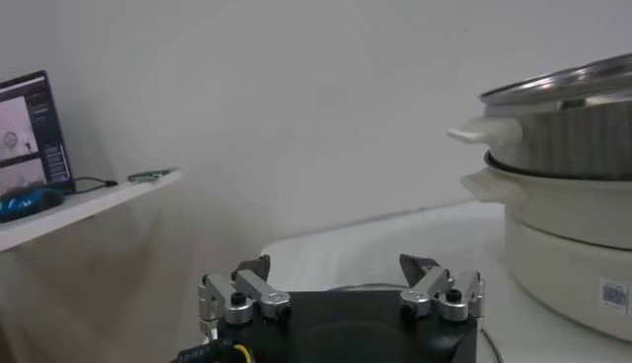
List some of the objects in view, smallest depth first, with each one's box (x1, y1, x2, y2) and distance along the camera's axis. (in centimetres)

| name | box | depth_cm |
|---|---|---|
| white electric steamer pot | [448, 54, 632, 341] | 25.9 |
| blue computer mouse | [0, 186, 65, 222] | 43.5 |
| black laptop | [0, 71, 74, 196] | 66.4 |

